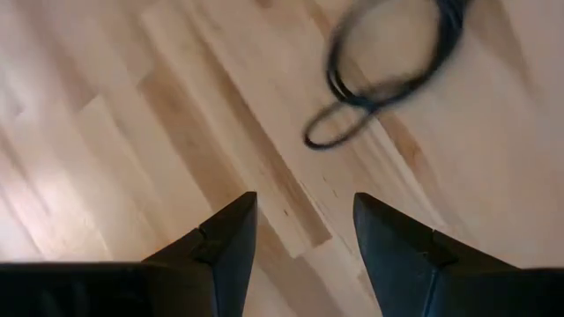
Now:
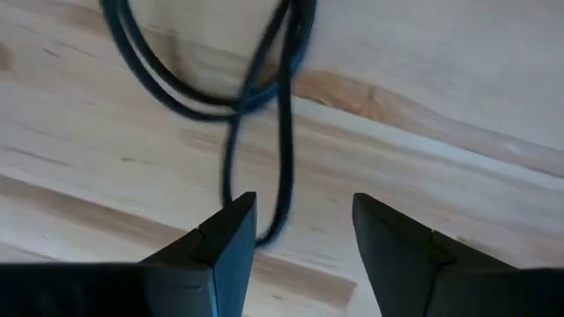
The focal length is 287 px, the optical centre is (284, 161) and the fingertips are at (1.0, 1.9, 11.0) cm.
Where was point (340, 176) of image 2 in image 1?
[368, 175]
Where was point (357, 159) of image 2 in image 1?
[383, 175]
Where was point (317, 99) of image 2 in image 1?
[389, 134]
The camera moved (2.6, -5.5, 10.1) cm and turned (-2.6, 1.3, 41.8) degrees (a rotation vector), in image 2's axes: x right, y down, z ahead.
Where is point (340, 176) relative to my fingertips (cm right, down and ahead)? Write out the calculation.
In image 1: (368, 175)
Lens distortion: small
With the camera's turn undone = (368, 175) rotated by (2.6, -1.3, -41.8) degrees = (345, 106)
Disparity in y = 106 − 176 = -70 px
Pixels from centre = 106 − 161 = -55 px
Depth = (focal length × move down − pixels from centre × move ahead) ÷ disparity = (287 × (-5.5) − (-55) × 10.1) ÷ (-70) = (-1578.5 − (-555.5)) ÷ (-70) = -1023 ÷ (-70) = 14.6 cm
Right of the camera = (x − centre x) × depth ÷ focal length = (340 − 284) × 14.6 ÷ 287 = 2.8 cm
Down from the camera = (y − centre y) × depth ÷ focal length = (176 − 161) × 14.6 ÷ 287 = 0.8 cm
From the fingertips = (right, down, depth) − fingertips = (2.8, 0.8, 14.6) − (1.0, 1.9, 11.0) = (1.8, -1.1, 3.6) cm
Would closing now pinch that exact spot? no
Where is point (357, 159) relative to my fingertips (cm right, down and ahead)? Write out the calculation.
In image 1: (383, 175)
Lens distortion: small
With the camera's turn undone = (383, 175) rotated by (2.6, -1.3, -41.8) degrees = (356, 96)
Disparity in y = 96 − 159 = -63 px
Pixels from centre = 96 − 161 = -65 px
Depth = (focal length × move down − pixels from centre × move ahead) ÷ disparity = (287 × (-5.5) − (-65) × 10.1) ÷ (-63) = (-1578.5 − (-656.5)) ÷ (-63) = -922 ÷ (-63) = 14.6 cm
Right of the camera = (x − centre x) × depth ÷ focal length = (357 − 284) × 14.6 ÷ 287 = 3.7 cm
Down from the camera = (y − centre y) × depth ÷ focal length = (159 − 161) × 14.6 ÷ 287 = -0.1 cm
From the fingertips = (right, down, depth) − fingertips = (3.7, -0.1, 14.6) − (1.0, 1.9, 11.0) = (2.7, -2.0, 3.6) cm
Would closing now pinch that exact spot? no
